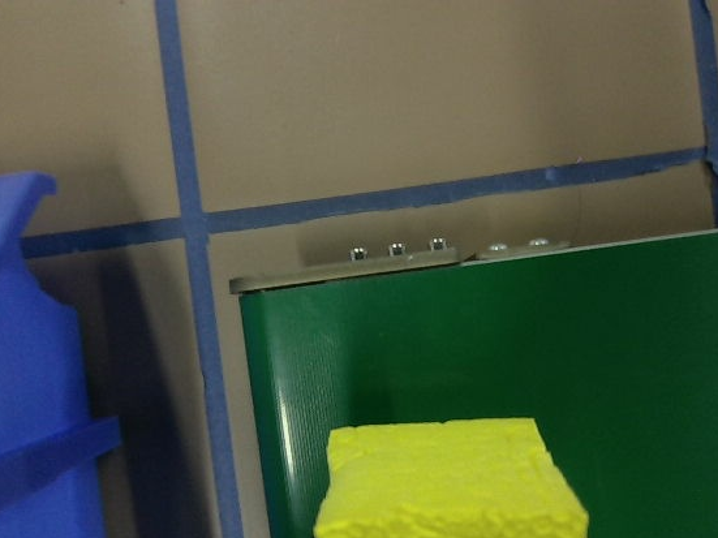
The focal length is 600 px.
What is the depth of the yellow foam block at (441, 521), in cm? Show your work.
True size: about 5.4 cm
Opposite edges: (317, 521), (587, 521)
Size in the image = 587 - 317 = 270 px
Distance = focal length * true size / size in the image = 600 * 5.4 / 270 = 12.0 cm
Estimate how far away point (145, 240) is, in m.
0.28
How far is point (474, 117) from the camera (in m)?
0.28
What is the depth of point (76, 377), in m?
0.26
